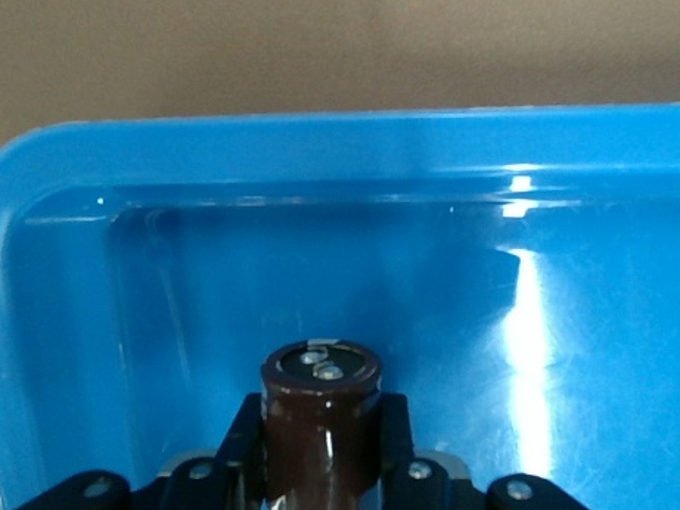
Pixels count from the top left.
Prompt: How much is the distance from the dark brown electrolytic capacitor at (322, 441) to the tray floor at (590, 357)?
Response: Best guess: 80 mm.

Prompt: Estimate the camera's range to the dark brown electrolytic capacitor at (322, 441).
Response: Estimated at 129 mm.

Prompt: I want to know how far the tray floor at (590, 357) is from the camera.
Response: Close to 157 mm.

Prompt: What's the distance to the spot at (552, 500) from the camera position?
Response: Estimated at 108 mm.

